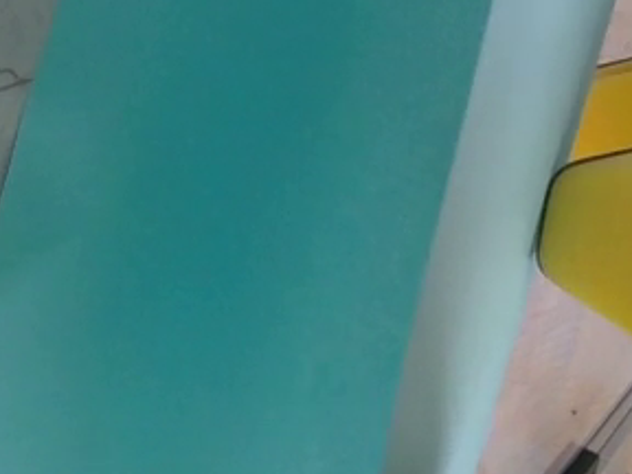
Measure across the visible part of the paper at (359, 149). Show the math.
Actual size ≈ 6.5 cm
Endpoints: (46, 50), (540, 206)
Apparent size = √((540 - 46)² + (206 - 50)²) = 518 px
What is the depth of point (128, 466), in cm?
10.6
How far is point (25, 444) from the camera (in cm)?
10.9
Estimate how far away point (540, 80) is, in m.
0.100
